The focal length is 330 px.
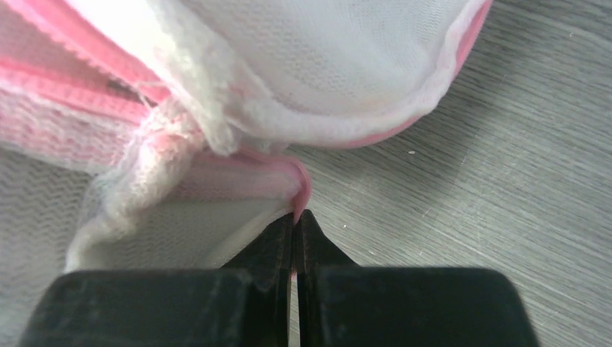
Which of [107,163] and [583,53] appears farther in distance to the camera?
[583,53]

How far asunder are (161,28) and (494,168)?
13.9 cm

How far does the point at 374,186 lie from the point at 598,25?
0.104 metres

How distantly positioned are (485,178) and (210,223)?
12.0 cm

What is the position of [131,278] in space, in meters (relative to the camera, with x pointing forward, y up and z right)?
(0.034, -0.011, -0.018)

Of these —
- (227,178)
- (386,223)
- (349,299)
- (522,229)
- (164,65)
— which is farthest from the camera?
(386,223)

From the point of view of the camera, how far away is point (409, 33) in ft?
0.423

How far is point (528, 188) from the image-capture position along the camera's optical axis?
0.464 feet

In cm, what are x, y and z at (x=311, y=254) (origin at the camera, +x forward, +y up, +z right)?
(8.9, -2.2, 0.2)

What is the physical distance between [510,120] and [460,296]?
0.417 ft

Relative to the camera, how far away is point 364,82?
0.112 metres

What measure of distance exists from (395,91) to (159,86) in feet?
0.262

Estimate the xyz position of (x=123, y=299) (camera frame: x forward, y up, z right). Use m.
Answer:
(0.032, -0.013, -0.018)

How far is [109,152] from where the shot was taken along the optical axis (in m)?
0.084

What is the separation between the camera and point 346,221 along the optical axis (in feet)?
0.608

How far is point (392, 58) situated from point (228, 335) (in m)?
0.115

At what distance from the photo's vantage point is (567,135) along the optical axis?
12.9 centimetres

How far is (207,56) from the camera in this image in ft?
0.259

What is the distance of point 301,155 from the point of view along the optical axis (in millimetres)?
180

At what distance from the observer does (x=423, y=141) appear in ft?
0.497

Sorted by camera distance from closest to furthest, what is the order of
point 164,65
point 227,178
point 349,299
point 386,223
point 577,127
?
point 349,299, point 164,65, point 227,178, point 577,127, point 386,223

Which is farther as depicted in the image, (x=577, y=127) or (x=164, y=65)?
(x=577, y=127)
